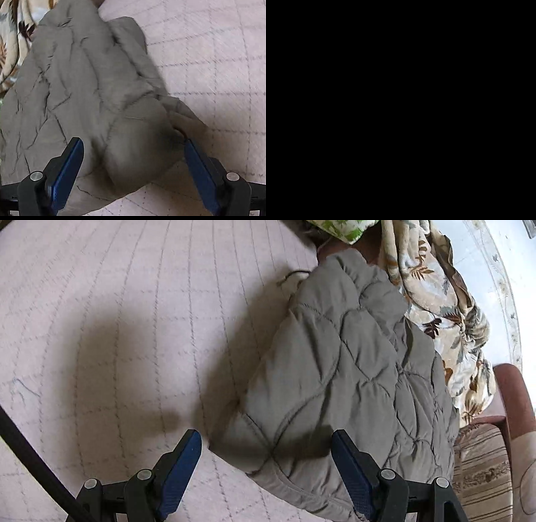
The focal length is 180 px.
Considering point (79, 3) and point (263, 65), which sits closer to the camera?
point (263, 65)

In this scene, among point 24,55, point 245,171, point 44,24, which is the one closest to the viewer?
point 245,171

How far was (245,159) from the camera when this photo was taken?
0.125m

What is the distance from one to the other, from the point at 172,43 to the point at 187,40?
0.071 ft

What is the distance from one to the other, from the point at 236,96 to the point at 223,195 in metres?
0.105

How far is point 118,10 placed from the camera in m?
0.328

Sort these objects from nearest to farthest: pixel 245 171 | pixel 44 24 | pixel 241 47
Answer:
pixel 245 171
pixel 241 47
pixel 44 24

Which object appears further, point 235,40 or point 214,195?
point 235,40

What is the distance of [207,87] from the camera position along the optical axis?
0.165 metres

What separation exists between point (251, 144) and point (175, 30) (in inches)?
6.37

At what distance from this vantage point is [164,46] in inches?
8.55

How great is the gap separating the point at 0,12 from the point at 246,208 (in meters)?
0.701

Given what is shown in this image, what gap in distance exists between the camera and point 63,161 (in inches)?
3.43

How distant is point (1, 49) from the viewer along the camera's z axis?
47.0 cm

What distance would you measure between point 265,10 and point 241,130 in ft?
0.413

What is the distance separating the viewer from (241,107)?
137mm

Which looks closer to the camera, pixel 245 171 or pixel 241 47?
pixel 245 171

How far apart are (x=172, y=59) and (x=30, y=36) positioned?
1.422 feet

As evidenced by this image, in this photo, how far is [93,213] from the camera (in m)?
0.243

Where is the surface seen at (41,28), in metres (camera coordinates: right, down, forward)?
(-0.157, -0.132, 0.258)

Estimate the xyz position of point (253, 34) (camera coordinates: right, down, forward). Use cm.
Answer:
(11.8, -6.9, 13.6)

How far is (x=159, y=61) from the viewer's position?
0.714 feet

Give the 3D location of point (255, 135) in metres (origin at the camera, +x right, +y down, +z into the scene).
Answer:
(0.101, 0.025, 0.123)
